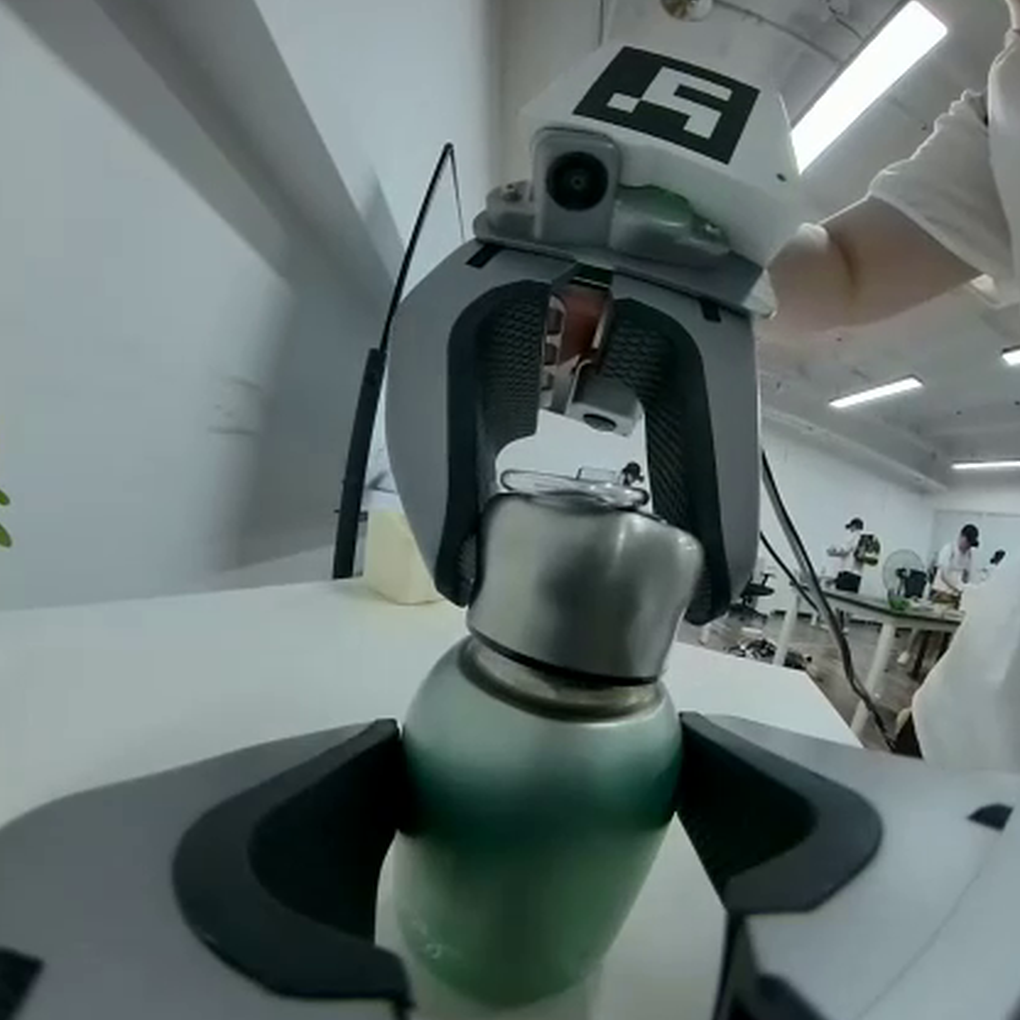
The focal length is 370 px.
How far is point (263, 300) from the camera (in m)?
0.61
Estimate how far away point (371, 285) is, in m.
0.94
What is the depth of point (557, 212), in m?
0.09
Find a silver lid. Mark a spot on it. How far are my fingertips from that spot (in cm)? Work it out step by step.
Where the fingertips would meet: pixel (560, 704), depth: about 11.0 cm
Silver lid: pixel (582, 574), depth: about 7.5 cm
Forward = object depth - fingertip depth = 7.5 - 11.0 = -3.5 cm
Right of the fingertips: about 0.2 cm
Down from the fingertips: about -4.5 cm
Total distance = sqrt(forward^2 + right^2 + down^2) = sqrt((-3.5)^2 + 0.2^2 + (-4.5)^2) = 5.7 cm
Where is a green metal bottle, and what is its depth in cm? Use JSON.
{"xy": [530, 864], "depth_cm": 7.0}
